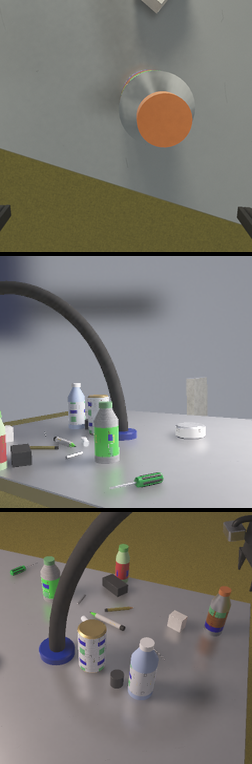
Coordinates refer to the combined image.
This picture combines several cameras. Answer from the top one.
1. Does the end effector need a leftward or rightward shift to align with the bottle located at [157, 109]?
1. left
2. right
2. right
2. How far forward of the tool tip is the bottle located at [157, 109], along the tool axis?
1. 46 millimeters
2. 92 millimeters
1. 46 millimeters
